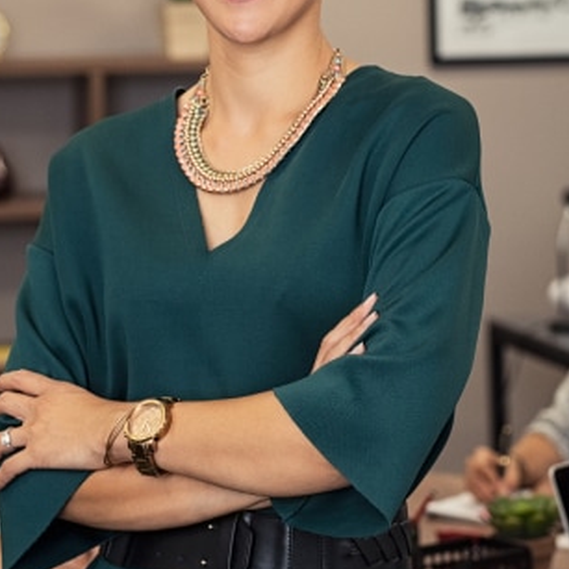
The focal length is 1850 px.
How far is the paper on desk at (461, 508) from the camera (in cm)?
337.1
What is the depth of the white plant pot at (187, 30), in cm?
617.0
